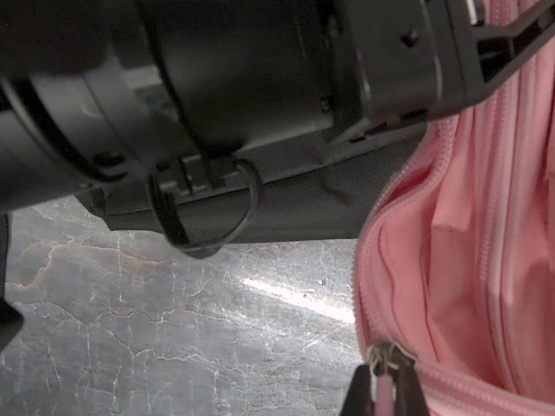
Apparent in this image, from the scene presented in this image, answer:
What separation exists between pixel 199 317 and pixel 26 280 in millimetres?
133

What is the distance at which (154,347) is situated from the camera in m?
0.327

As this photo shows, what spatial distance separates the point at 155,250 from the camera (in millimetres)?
313

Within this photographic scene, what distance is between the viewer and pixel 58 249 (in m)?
0.337

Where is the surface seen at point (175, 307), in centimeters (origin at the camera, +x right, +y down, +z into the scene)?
(-6.9, 6.6, 31.6)

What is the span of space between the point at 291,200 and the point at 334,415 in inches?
6.14

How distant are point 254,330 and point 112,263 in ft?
0.374

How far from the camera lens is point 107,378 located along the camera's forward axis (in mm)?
343

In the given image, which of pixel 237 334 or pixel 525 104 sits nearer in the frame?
pixel 525 104

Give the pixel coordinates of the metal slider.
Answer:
(389, 351)

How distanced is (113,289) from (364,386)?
27.5 centimetres

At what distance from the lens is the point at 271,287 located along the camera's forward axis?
29.1 cm

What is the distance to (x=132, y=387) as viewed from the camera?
0.338m

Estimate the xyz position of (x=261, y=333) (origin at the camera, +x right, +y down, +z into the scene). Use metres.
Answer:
(-0.008, 0.084, 0.299)

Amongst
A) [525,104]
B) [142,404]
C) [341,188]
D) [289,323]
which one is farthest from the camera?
[142,404]

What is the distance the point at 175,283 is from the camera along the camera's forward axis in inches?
12.32

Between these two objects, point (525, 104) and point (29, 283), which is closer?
point (525, 104)

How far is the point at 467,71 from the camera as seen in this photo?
0.269 ft
